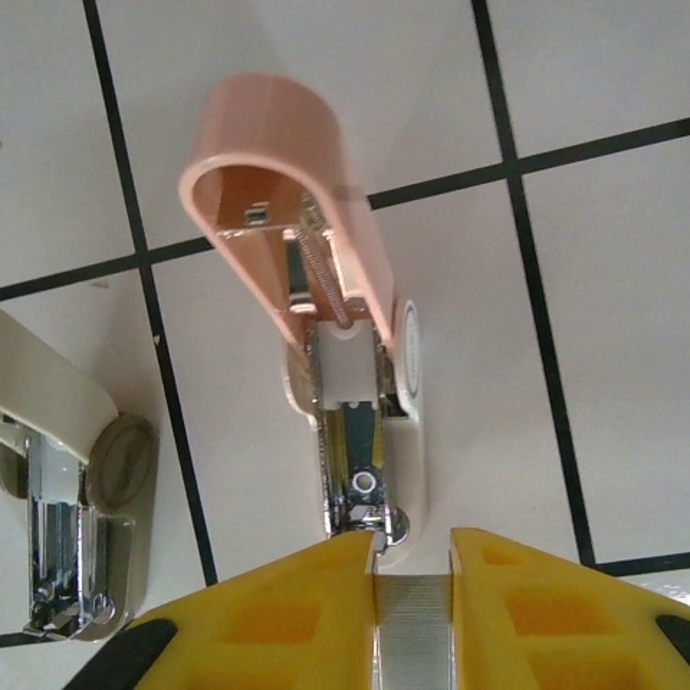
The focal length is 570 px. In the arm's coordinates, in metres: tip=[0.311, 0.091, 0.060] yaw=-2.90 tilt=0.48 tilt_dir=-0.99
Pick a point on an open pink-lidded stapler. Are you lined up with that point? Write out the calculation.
Open pink-lidded stapler: at (316, 273)
Where the gripper would land: (444, 485)
Offset right in the image ~ -0.018 m
Offset up in the image ~ 0.049 m
Image right, in the arm's axes = (cos(yaw), sin(yaw)) = (cos(-2.90), sin(-2.90)) = (-0.971, -0.239)
Image up, in the arm's axes = (-sin(yaw), cos(yaw)) = (0.239, -0.971)
Move = offset right * image right + offset up * image up = -0.018 * (-0.971, -0.239) + 0.049 * (0.239, -0.971) = (0.029, -0.043) m
Target = tip + move = (0.311, 0.091) + (0.029, -0.043) = (0.340, 0.048) m
Length of the move = sqrt(0.029**2 + (-0.043)**2) = 0.052 m
Lined up (within 0.02 m)? 0.052 >= 0.02, so no
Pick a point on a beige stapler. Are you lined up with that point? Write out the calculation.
Beige stapler: at (62, 475)
Where the gripper would land: (444, 485)
Offset right in the image ~ -0.091 m
Offset up in the image ~ 0.006 m
Image right, in the arm's axes = (cos(yaw), sin(yaw)) = (cos(-2.90), sin(-2.90)) = (-0.971, -0.239)
Image up, in the arm's axes = (-sin(yaw), cos(yaw)) = (0.239, -0.971)
Move = offset right * image right + offset up * image up = -0.091 * (-0.971, -0.239) + 0.006 * (0.239, -0.971) = (0.090, 0.016) m
Target = tip + move = (0.311, 0.091) + (0.090, 0.016) = (0.401, 0.107) m
Length of the move = sqrt(0.090**2 + 0.016**2) = 0.091 m
Lined up (within 0.02 m)? 0.091 >= 0.02, so no
